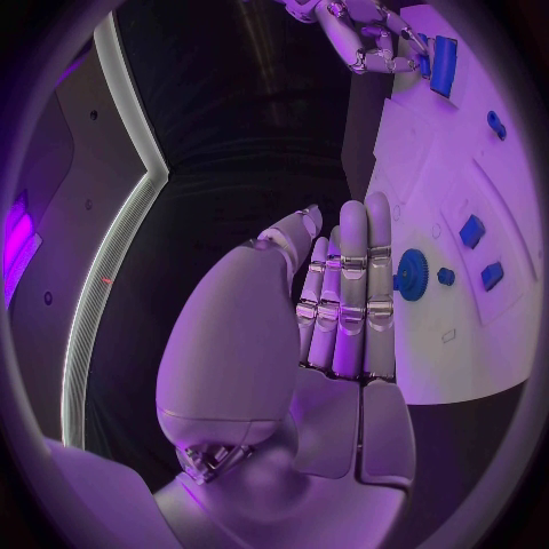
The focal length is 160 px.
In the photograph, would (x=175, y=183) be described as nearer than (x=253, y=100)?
No

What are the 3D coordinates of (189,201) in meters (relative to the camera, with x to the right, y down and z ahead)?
(-0.678, -0.452, 1.046)

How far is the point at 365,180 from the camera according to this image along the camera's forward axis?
0.352 m

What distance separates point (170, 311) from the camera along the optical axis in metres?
0.735

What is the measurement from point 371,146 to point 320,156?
761 mm

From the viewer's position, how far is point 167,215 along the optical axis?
1.040m

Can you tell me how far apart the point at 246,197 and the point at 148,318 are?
2.879 ft

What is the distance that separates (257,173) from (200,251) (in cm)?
58.3

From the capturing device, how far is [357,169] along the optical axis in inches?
15.71

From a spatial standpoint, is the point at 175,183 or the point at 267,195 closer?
the point at 267,195

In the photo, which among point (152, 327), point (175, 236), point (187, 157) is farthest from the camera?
point (187, 157)

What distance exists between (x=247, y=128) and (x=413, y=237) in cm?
120.3

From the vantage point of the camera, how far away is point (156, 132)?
1040mm

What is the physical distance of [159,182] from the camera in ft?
3.935

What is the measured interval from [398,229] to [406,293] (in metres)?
0.097

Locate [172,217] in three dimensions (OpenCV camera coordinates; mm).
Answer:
(-812, -353, 1018)

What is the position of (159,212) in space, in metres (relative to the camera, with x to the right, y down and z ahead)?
(-1.013, -0.434, 1.080)

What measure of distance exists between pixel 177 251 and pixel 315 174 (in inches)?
38.77

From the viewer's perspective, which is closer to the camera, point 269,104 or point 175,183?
point 269,104

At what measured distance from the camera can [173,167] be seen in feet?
4.273

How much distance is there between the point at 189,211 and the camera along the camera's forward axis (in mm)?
1006

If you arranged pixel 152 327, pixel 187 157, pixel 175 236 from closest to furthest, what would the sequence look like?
pixel 152 327
pixel 175 236
pixel 187 157

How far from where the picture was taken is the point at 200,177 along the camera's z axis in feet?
3.709
